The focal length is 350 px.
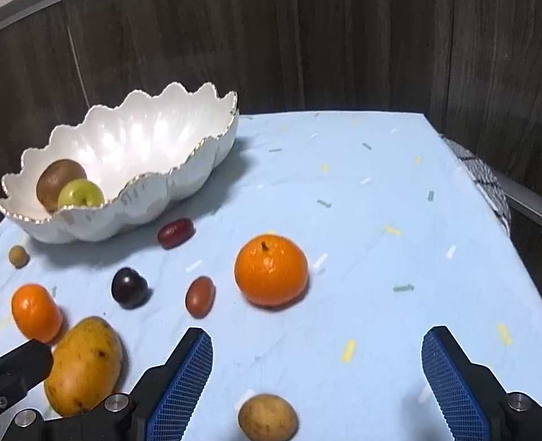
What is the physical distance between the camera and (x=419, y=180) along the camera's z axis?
0.983 ft

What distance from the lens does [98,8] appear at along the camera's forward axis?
461mm

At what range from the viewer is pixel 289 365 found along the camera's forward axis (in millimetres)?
181

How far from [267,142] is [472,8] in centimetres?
30.4

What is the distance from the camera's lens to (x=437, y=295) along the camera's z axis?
0.198 m

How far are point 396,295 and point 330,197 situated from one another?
0.397ft

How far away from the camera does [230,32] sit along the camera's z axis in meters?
0.600

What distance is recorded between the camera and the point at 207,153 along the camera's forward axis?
283 mm

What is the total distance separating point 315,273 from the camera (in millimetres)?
234

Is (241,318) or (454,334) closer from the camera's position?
(454,334)

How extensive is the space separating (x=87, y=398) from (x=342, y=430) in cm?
13.8

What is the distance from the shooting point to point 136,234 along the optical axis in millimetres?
305

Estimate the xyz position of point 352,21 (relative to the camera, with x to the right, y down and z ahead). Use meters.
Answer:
(0.126, -0.338, 0.505)

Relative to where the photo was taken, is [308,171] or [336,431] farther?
[308,171]

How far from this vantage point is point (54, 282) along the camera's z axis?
0.268 meters

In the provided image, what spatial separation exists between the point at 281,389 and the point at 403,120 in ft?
1.189

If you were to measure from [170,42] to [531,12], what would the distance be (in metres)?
0.562

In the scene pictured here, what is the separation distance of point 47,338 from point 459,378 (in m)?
0.255

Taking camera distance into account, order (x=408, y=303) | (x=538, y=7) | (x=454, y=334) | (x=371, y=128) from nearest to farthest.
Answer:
(x=454, y=334), (x=408, y=303), (x=538, y=7), (x=371, y=128)

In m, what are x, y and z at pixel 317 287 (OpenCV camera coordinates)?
(0.030, 0.044, 0.223)

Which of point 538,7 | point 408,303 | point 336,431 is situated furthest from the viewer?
point 538,7

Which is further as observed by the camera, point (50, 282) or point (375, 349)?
point (50, 282)

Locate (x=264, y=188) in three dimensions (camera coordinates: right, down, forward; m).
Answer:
(-0.006, -0.030, 0.329)
